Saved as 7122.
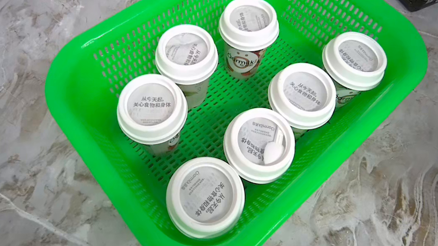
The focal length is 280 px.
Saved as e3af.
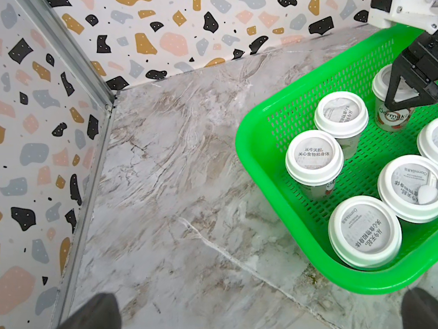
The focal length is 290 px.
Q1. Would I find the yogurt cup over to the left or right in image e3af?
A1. right

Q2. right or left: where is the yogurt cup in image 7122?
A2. left

